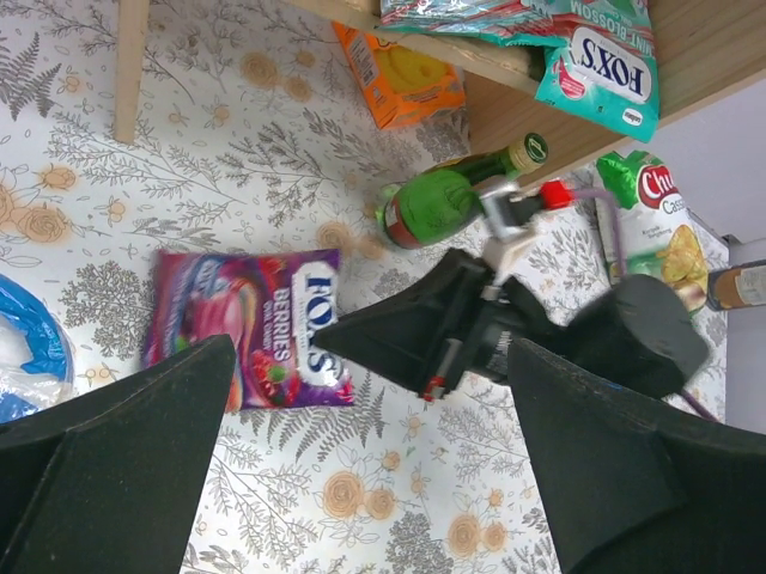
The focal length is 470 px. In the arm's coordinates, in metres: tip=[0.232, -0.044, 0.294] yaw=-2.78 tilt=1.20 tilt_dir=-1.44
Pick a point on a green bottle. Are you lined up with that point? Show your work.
Green bottle: pixel (437, 203)
Going straight down, the gripper lands at: (197, 385)
Error right in the image ≈ 0.169 m
Error up in the image ≈ 0.162 m
Image right, in the arm's axes = (cos(yaw), sin(yaw)) = (cos(-2.78), sin(-2.78)) = (-0.935, -0.354)
Image up, in the arm's axes = (-sin(yaw), cos(yaw)) = (0.354, -0.935)
Move = error right × image right + error up × image up = 0.169 × (-0.935, -0.354) + 0.162 × (0.354, -0.935) = (-0.101, -0.211) m
New position = tip + move = (0.232, -0.044) + (-0.101, -0.211) = (0.131, -0.255) m
Length of the move = √((-0.101)² + (-0.211)²) = 0.234 m
Lined up (within 0.02 m)? 0.234 ≥ 0.02, so no
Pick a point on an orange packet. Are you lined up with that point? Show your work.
Orange packet: pixel (401, 78)
Going straight down, the gripper lands at: (197, 385)
Error right in the image ≈ 0.163 m
Error up in the image ≈ 0.323 m
Image right, in the arm's axes = (cos(yaw), sin(yaw)) = (cos(-2.78), sin(-2.78)) = (-0.935, -0.354)
Image up, in the arm's axes = (-sin(yaw), cos(yaw)) = (0.354, -0.935)
Move = error right × image right + error up × image up = 0.163 × (-0.935, -0.354) + 0.323 × (0.354, -0.935) = (-0.038, -0.360) m
New position = tip + move = (0.232, -0.044) + (-0.038, -0.360) = (0.194, -0.404) m
Length of the move = √((-0.038)² + (-0.360)²) = 0.362 m
Lined up (within 0.02 m)? 0.362 ≥ 0.02, so no
